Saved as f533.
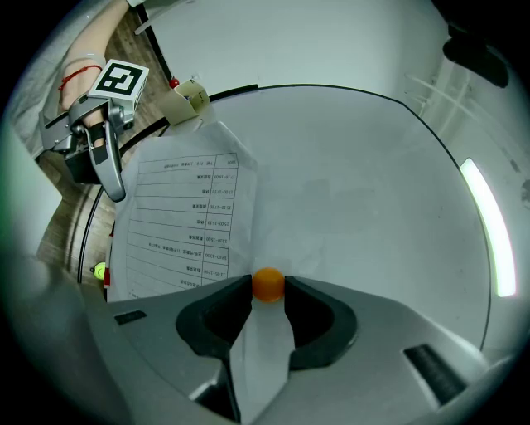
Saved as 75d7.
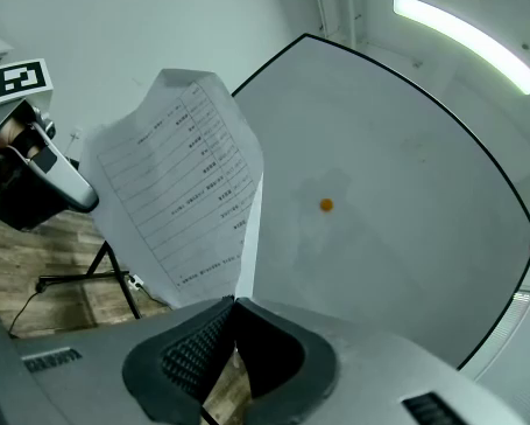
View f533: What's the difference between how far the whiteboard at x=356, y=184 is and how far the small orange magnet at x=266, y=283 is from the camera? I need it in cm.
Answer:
2.4 centimetres
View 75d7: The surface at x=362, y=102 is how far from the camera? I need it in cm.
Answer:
49.8 centimetres
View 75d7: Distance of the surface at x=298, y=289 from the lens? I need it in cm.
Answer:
45.9 centimetres
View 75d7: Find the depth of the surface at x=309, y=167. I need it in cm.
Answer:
50.6 centimetres
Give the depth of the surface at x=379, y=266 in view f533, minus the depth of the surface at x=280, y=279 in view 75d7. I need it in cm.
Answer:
-38.6 centimetres
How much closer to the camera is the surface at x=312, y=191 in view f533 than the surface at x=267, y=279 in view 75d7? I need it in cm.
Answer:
35.5 centimetres
